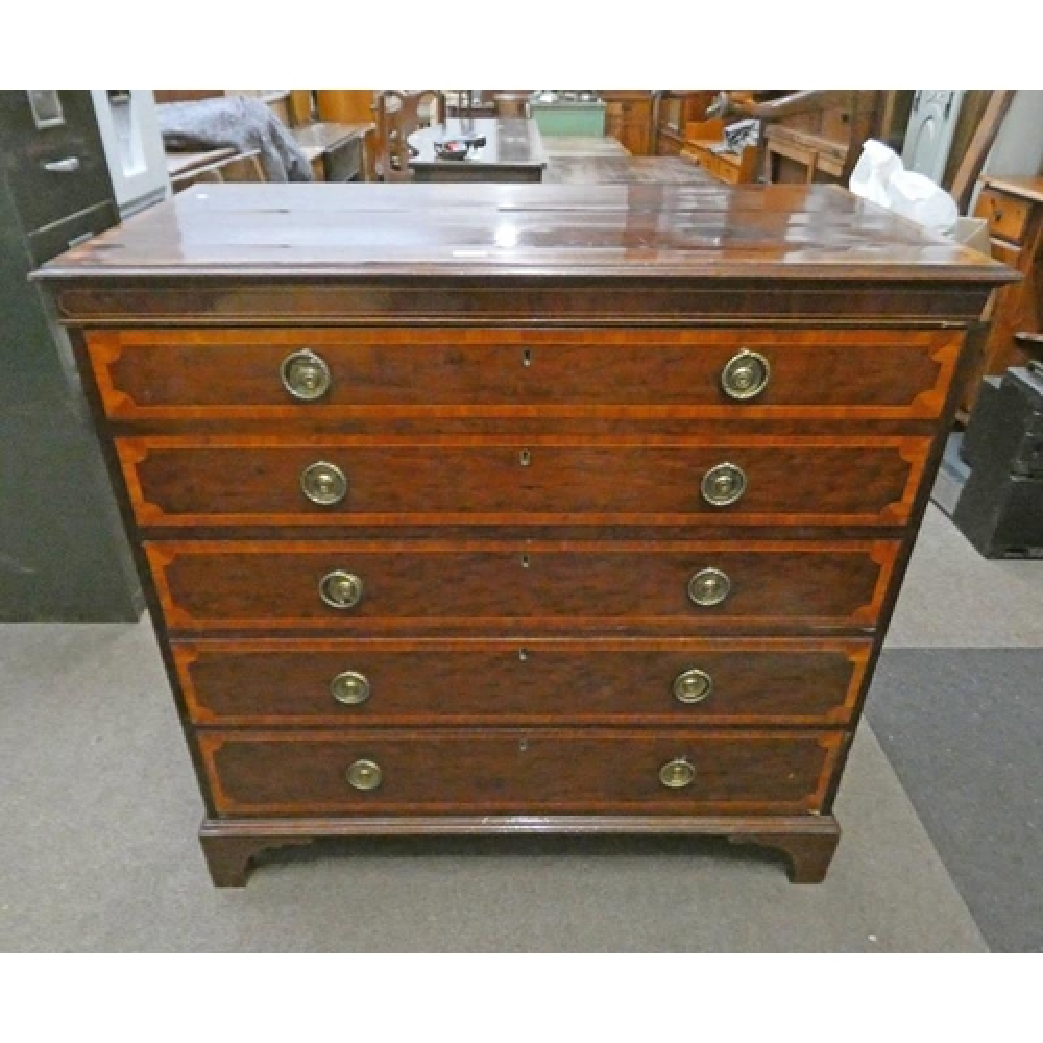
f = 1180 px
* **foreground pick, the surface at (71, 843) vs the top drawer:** top drawer
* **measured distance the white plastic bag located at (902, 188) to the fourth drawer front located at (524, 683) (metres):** 1.7
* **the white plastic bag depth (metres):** 2.7
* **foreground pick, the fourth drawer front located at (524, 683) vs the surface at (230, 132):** fourth drawer front located at (524, 683)
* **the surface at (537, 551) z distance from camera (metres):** 1.5
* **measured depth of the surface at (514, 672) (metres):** 1.6
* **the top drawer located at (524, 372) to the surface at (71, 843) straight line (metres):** 1.1
